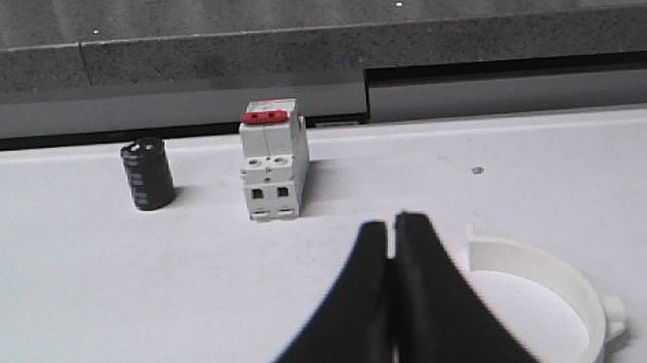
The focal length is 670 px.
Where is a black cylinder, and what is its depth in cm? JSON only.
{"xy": [143, 156], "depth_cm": 48.0}
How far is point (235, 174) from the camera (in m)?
0.538
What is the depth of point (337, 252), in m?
0.436
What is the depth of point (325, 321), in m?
0.081
